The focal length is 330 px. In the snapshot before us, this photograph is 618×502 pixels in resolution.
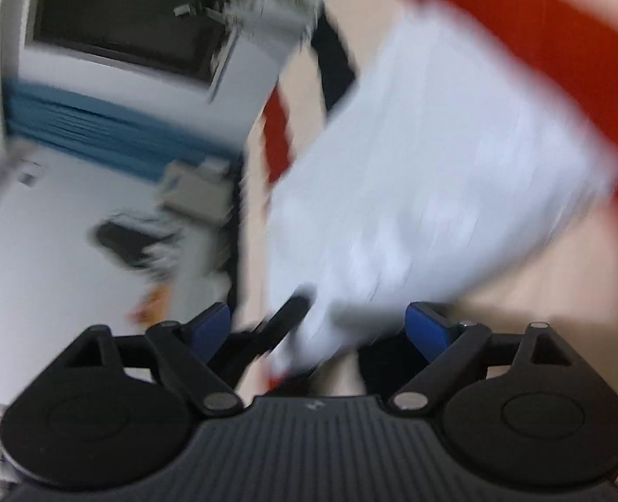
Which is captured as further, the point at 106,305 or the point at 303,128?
the point at 106,305

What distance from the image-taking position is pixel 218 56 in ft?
5.169

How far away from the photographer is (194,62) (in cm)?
163.6

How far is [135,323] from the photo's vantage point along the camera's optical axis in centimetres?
146.0

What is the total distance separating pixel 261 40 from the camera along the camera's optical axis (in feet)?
4.220

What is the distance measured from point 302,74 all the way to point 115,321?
4.961ft

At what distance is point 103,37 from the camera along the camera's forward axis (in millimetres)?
1381

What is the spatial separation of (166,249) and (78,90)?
50.03 inches

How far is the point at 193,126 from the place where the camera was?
1.901 metres

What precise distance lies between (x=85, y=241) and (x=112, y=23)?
1341mm

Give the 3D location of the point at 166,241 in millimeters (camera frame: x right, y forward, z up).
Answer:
(-884, 1880, 48)

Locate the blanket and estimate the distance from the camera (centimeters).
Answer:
(530, 309), 11.6 centimeters

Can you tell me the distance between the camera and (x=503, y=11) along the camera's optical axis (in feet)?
0.474

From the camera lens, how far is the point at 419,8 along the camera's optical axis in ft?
0.757

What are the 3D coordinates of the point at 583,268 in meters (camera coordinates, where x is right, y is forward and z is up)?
(0.113, 0.098, -0.010)

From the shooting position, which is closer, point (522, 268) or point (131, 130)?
point (522, 268)

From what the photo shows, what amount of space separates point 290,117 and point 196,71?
1.613 m
